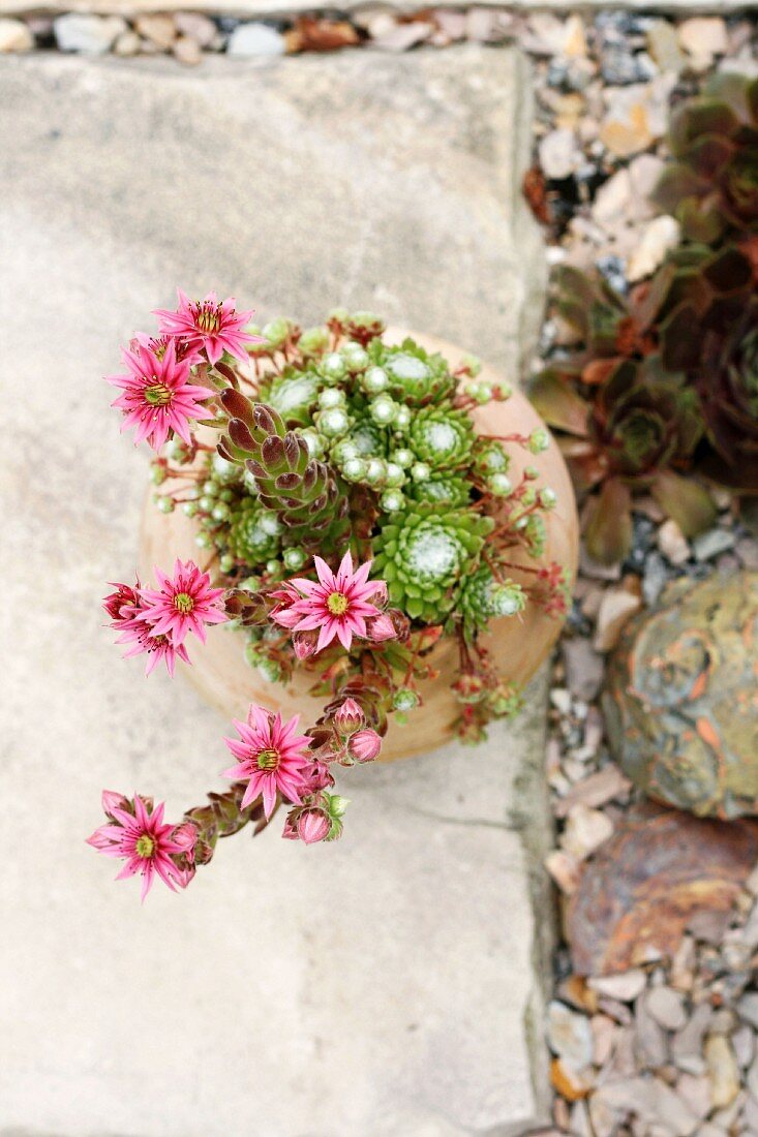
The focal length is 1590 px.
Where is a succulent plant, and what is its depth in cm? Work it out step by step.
Position in the image: (369, 500)
Endpoints: (218, 364), (516, 692)
Span in the image = sqrt((516 - 218)^2 + (692 - 364)^2) = 443 px
Actual span ≈ 16.3 cm
Distance from the camera = focal length * actual span / span in the image = 1590 * 16.3 / 443 = 58.5 cm
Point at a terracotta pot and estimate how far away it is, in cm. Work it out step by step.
Position in the image: (437, 697)
Endpoints: (194, 683), (574, 520)
Span in the image = sqrt((574 - 194)^2 + (683 - 520)^2) = 413 px
Actual span ≈ 17.0 cm
Distance from the camera = focal length * actual span / span in the image = 1590 * 17.0 / 413 = 65.4 cm
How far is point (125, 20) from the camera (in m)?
0.880
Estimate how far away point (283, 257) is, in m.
0.820
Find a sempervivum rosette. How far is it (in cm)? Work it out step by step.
Position in the image: (429, 557)
Endpoints: (396, 604), (463, 511)
Span in the image = sqrt((463 - 396)^2 + (604 - 511)^2) = 115 px
Actual span ≈ 4.1 cm
Distance from the camera = focal length * actual span / span in the image = 1590 * 4.1 / 115 = 56.7 cm
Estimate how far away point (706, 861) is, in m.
0.813
